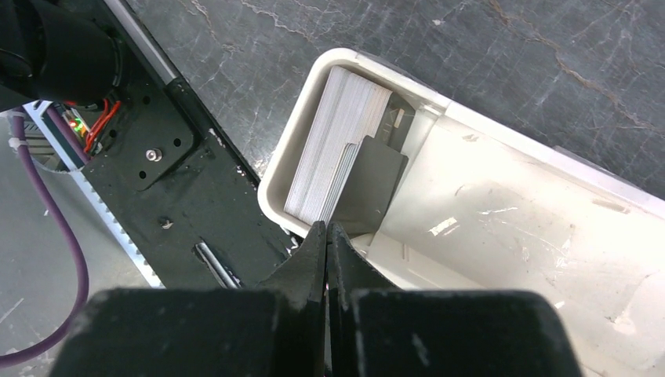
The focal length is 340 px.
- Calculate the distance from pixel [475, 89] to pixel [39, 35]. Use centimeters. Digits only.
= 26.3
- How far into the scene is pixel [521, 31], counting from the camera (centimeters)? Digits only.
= 20.6
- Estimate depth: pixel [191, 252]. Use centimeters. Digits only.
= 26.5
